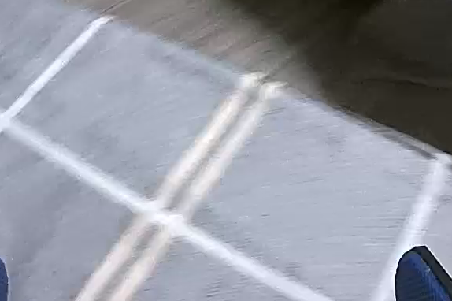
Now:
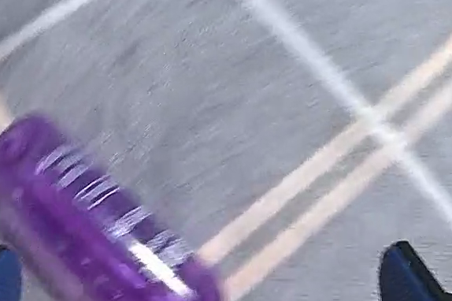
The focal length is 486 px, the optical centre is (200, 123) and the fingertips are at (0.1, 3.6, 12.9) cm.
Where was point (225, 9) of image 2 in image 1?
[34, 165]
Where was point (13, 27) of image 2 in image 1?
out of view
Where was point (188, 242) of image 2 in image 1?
out of view
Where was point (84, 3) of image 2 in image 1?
out of view
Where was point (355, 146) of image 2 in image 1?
[142, 235]
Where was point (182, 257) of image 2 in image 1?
out of view
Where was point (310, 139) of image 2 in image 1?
[108, 240]
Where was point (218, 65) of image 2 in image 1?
[36, 208]
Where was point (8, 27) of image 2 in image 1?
out of view
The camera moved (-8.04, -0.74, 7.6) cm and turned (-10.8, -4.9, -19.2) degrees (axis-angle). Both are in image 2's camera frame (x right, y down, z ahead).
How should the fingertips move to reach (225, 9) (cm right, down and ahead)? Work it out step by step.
Same point in image 1: (34, 165)
Lens distortion: too large to triangulate
Estimated depth ≈ 20.4 cm
Right of the camera = (x − centre x) × depth ÷ focal length = (225 − 200) × 20.4 ÷ 486 = 1.0 cm
Down from the camera = (y − centre y) × depth ÷ focal length = (9 − 123) × 20.4 ÷ 486 = -4.8 cm
Offset = (right, down, depth) − fingertips = (1.0, -4.8, 20.4) − (0.1, 3.6, 12.9) = (0.9, -8.4, 7.5) cm
Between the fingers? no
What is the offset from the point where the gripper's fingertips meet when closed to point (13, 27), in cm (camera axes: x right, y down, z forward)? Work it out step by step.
Same point in image 1: out of view, so can't triangulate
Estimated depth ≈ 19.3 cm
Right of the camera ≈ -8.0 cm
Down from the camera ≈ -4.1 cm
Offset = (right, down, depth) − fingertips = (-8.0, -4.1, 19.3) − (0.1, 3.6, 12.9) = (-8.1, -7.7, 6.4) cm
Between the fingers? no
